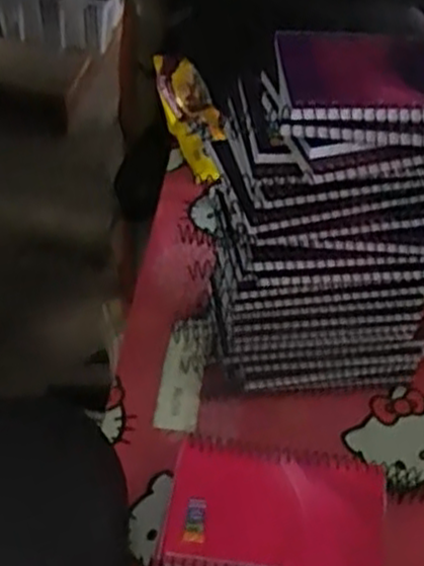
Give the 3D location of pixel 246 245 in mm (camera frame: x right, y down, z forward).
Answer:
(21, -22, 471)

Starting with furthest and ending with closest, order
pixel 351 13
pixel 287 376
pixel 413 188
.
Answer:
pixel 351 13
pixel 287 376
pixel 413 188

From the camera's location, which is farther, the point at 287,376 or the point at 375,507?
the point at 287,376

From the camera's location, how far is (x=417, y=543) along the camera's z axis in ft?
1.59

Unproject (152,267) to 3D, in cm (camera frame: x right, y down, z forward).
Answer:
(-5.2, -1.3, 68.8)

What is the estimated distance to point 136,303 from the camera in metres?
0.66

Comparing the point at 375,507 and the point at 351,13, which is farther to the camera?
the point at 351,13

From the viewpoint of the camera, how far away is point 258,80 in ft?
1.59

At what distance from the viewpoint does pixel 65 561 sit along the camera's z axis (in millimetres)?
347

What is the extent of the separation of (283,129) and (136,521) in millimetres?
263

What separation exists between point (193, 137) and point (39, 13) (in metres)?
1.86

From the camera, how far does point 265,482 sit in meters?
0.48

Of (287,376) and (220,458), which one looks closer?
(220,458)

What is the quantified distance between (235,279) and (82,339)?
4.124ft

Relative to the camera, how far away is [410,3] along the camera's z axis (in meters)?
0.72

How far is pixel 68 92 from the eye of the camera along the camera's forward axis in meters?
2.18

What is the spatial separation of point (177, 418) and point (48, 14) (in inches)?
82.38

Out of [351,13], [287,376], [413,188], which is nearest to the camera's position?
[413,188]

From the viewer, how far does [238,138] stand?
453mm

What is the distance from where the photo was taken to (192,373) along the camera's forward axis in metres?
0.55

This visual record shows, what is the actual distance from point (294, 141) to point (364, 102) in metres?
0.04

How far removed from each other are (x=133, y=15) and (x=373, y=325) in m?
0.48

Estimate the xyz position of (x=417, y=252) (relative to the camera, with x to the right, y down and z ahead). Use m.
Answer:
(0.125, -0.018, 0.479)
